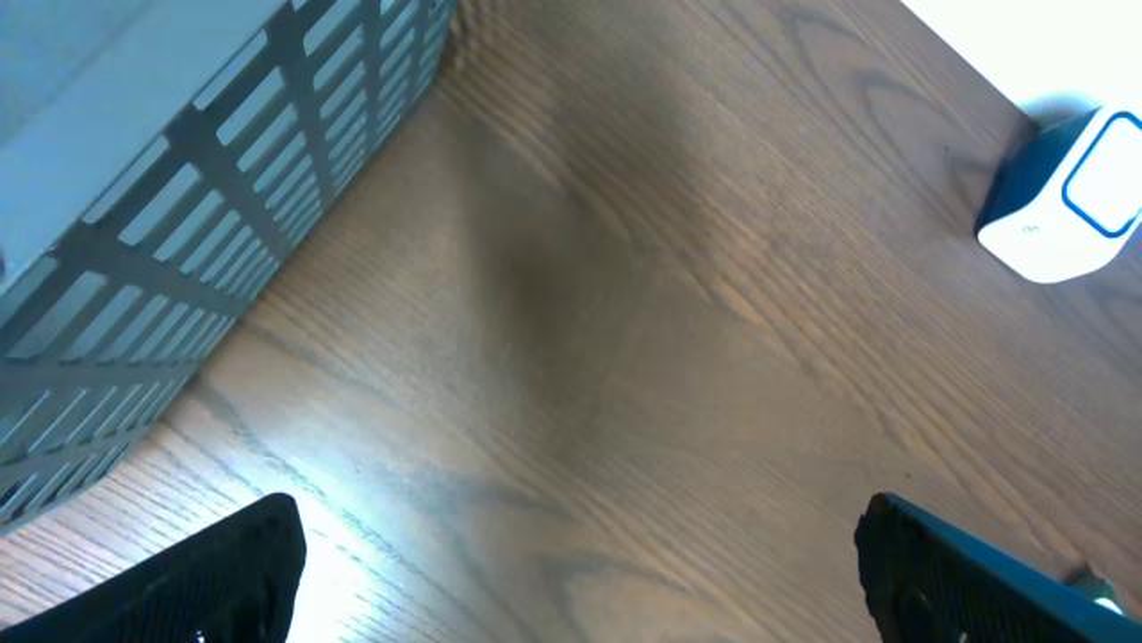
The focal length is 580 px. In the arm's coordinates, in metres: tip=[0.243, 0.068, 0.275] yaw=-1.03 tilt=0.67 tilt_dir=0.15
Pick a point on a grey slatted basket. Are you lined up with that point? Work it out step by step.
Grey slatted basket: at (120, 309)
Spot straight below the gripper: (441, 441)
Gap right in the picture ~ -0.114 m
Gap up in the picture ~ 0.050 m
Picture right, in the arm's axes = (cos(yaw), sin(yaw)) = (cos(-1.03), sin(-1.03)) = (0.515, -0.857)
Picture up, in the arm's axes = (-sin(yaw), cos(yaw)) = (0.857, 0.515)
Move = gap right * picture right + gap up * picture up = -0.114 * (0.515, -0.857) + 0.050 * (0.857, 0.515) = (-0.016, 0.123) m
Goal = tip + move = (0.243, 0.068) + (-0.016, 0.123) = (0.227, 0.191) m
Distance to move = sqrt((-0.016)**2 + 0.123**2) = 0.124 m
Lined up (within 0.02 m)? 0.124 >= 0.02, so no
